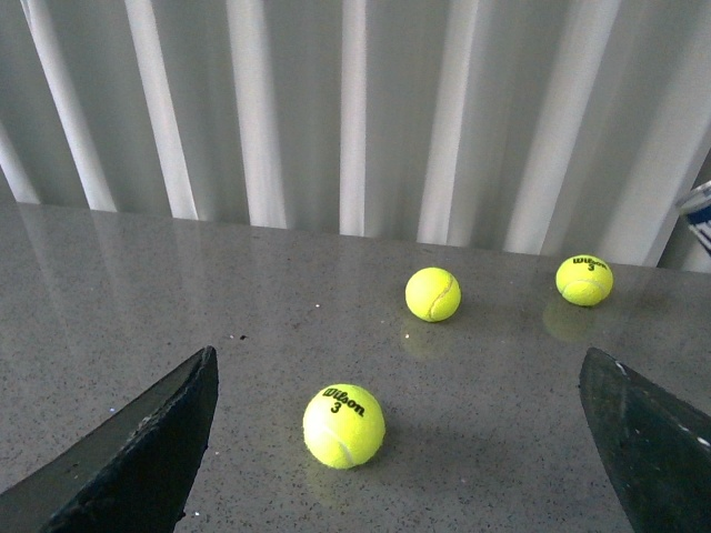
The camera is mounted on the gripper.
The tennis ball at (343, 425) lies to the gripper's left.
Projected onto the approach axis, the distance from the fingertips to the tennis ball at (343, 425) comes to 160 mm.
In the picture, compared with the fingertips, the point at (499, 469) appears lower.
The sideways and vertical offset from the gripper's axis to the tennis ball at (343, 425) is 17 mm left and 204 mm down.
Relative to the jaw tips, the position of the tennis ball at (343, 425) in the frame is lower.
